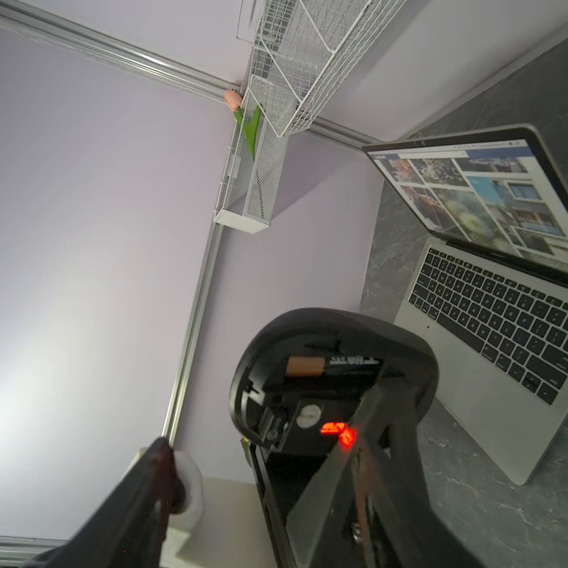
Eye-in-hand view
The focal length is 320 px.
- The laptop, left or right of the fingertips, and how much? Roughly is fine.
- right by 319 millimetres
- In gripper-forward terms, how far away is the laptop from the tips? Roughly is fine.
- approx. 286 millimetres
